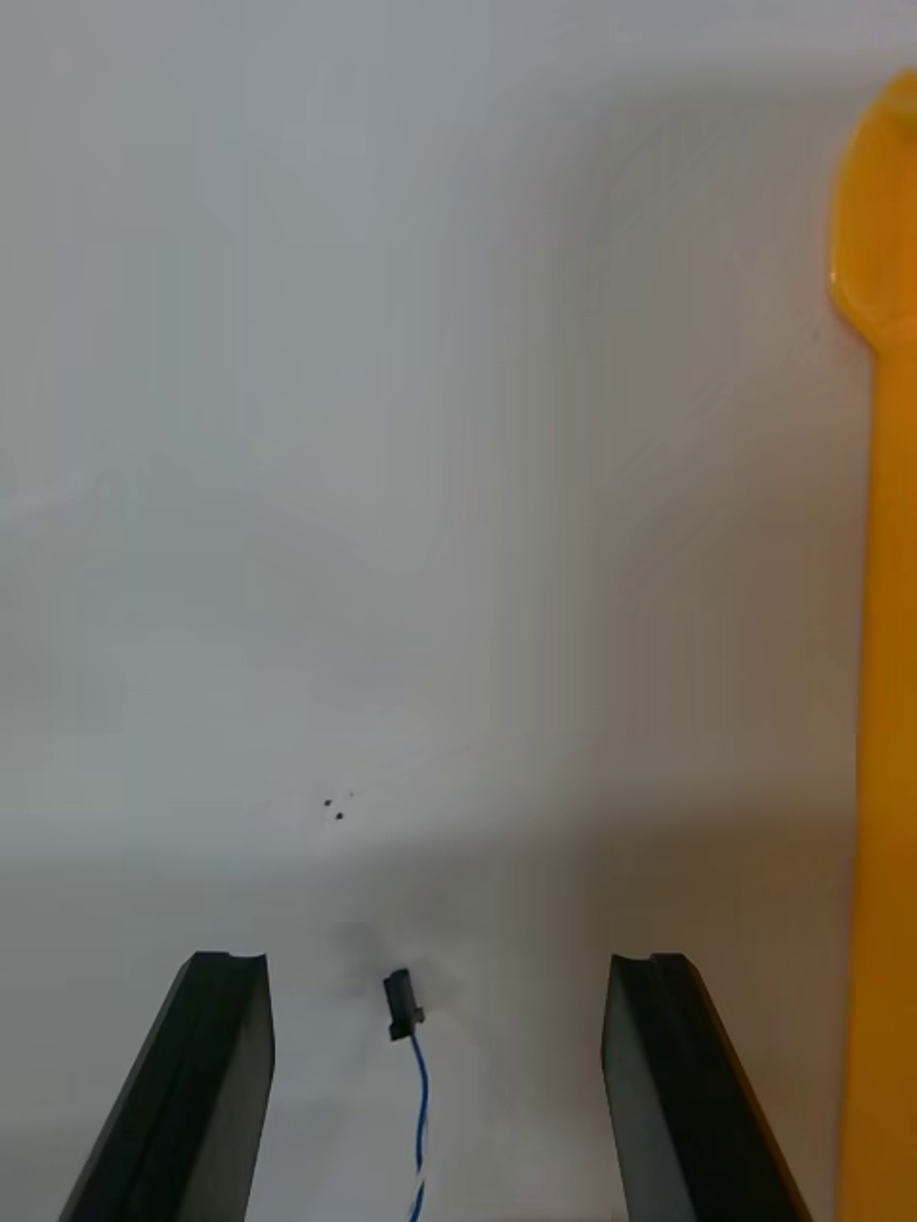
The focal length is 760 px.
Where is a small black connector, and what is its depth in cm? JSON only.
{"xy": [400, 990], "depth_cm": 14.2}
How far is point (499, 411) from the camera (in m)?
0.129
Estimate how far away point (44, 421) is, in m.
0.125
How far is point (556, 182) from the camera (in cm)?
12.3
